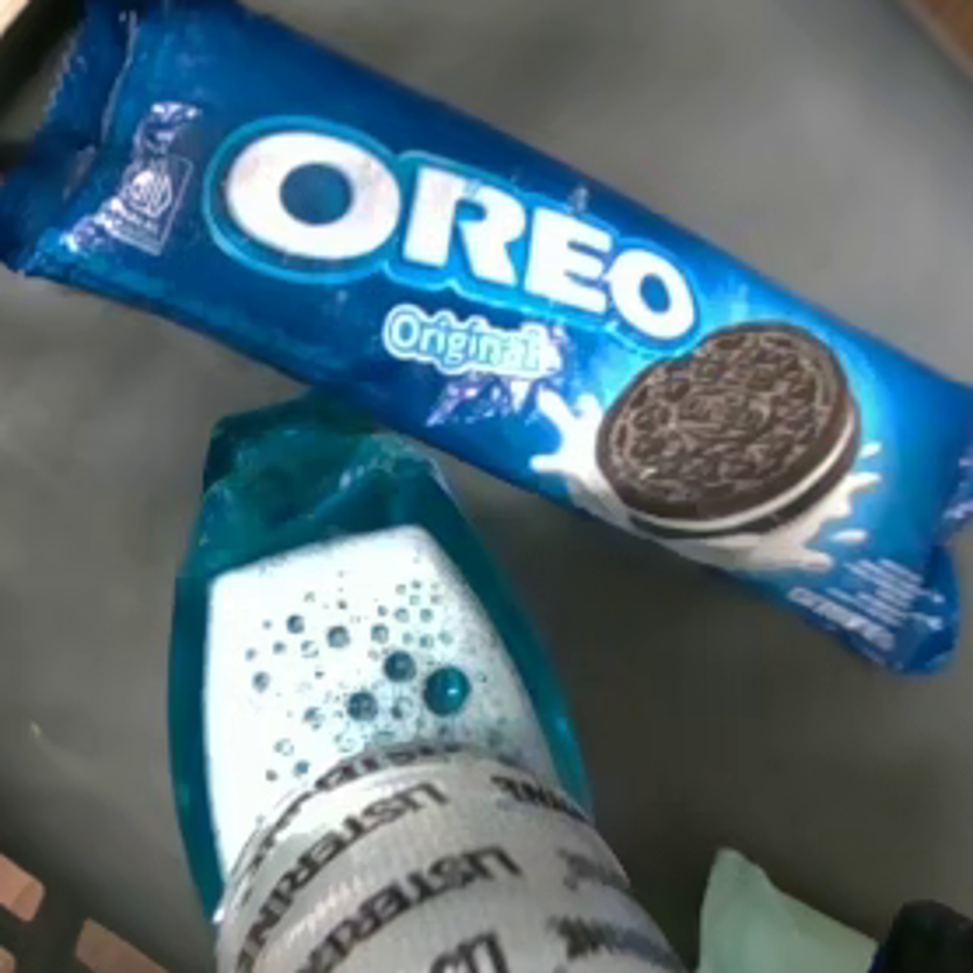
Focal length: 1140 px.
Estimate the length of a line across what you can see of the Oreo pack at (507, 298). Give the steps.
Real size ≈ 19.3 cm
Endpoints: (61, 91), (972, 514)
Apparent size = √((972 - 61)² + (514 - 91)²) = 1004 px
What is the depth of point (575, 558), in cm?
23.7
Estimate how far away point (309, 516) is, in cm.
10.5
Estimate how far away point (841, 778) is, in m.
0.252
